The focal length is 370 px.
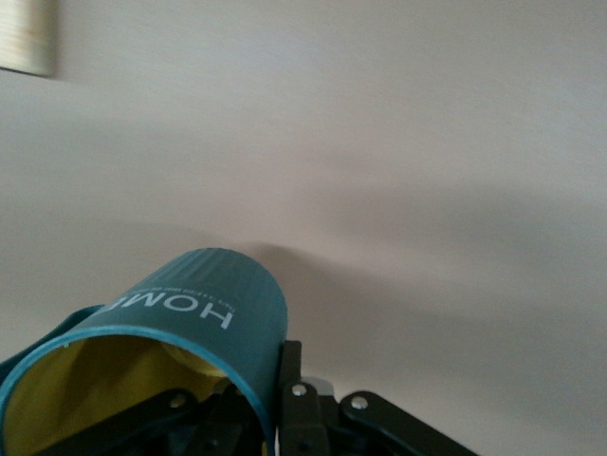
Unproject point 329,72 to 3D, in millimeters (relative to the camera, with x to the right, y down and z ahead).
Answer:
(13, -88, 206)

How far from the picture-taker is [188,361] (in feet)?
0.63

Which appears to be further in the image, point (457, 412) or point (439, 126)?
point (457, 412)

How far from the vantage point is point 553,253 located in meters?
0.22

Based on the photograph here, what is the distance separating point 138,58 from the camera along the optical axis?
0.22 m

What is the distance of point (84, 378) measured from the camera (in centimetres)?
14.6

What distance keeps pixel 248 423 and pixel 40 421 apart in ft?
0.27

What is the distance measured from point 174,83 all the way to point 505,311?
24.8cm

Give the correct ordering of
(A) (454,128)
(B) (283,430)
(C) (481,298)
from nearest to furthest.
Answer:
(B) (283,430) < (A) (454,128) < (C) (481,298)

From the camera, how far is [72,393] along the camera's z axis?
0.459 ft

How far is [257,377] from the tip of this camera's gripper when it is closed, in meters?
0.05

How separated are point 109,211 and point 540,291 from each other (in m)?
0.28

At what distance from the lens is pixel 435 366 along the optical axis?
0.24 meters

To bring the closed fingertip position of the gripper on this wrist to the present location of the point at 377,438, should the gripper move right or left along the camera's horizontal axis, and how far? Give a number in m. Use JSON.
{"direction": "right", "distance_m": 0.030}

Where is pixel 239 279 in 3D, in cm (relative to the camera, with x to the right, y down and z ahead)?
(-2.7, 2.0, 15.0)

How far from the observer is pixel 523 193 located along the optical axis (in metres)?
0.21

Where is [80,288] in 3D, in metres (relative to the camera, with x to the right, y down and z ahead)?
(-0.162, 0.042, 0.262)

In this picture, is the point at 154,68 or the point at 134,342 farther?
the point at 154,68

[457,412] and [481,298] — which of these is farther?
[457,412]

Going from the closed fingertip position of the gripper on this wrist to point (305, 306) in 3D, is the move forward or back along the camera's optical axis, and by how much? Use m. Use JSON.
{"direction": "forward", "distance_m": 0.081}

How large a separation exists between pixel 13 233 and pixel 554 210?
1.160 feet

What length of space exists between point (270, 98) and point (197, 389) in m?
0.16

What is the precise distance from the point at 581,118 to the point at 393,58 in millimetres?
108

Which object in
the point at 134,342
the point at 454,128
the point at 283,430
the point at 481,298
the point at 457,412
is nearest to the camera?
the point at 283,430

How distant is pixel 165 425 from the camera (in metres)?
0.10

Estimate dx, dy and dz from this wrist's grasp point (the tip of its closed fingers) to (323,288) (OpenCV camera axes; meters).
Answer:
(0.023, -0.021, 0.076)

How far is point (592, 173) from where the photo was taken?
0.669 ft
